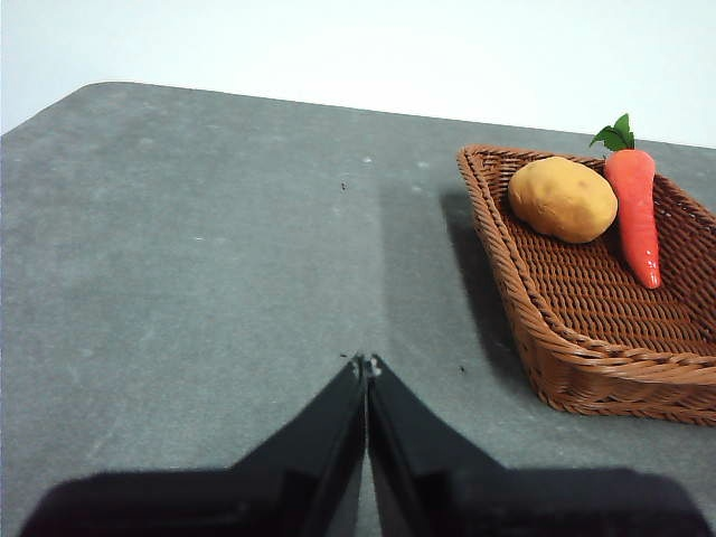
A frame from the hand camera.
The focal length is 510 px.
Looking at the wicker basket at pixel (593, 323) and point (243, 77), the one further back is point (243, 77).
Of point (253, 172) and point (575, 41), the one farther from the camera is point (575, 41).
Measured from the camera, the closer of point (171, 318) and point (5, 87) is point (171, 318).
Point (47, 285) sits 32.6 centimetres from the camera.
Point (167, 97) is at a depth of 67.9 centimetres.
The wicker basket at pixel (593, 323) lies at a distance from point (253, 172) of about 34.2 centimetres.
